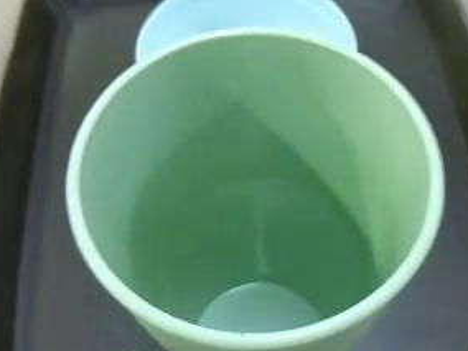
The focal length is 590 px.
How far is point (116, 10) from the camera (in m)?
0.38
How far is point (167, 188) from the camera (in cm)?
17.4
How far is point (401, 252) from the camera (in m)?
0.15
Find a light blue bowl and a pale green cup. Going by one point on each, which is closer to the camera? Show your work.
Light blue bowl: pixel (272, 2), depth ≈ 32.1 cm
Pale green cup: pixel (254, 175), depth ≈ 19.1 cm
Compare the depths: 19.1 < 32.1
Answer: pale green cup
